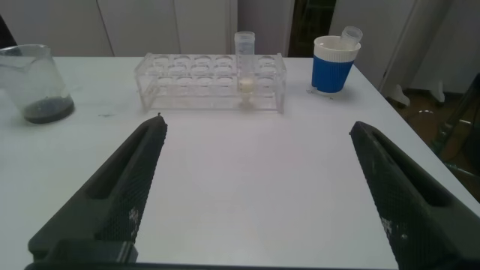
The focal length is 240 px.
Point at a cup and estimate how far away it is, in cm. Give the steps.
Location: (32, 83)
Endpoints: (15, 47), (48, 121)
Apparent span = √((48 − 15)² + (121 − 47)²) = 81 px
Physical span ≈ 12.0 cm
Depth = focal length × physical span ÷ apparent span = 240 × 12.0 ÷ 81 = 35.6 cm
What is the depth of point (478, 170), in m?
1.21
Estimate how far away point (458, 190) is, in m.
0.28
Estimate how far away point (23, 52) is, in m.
0.37
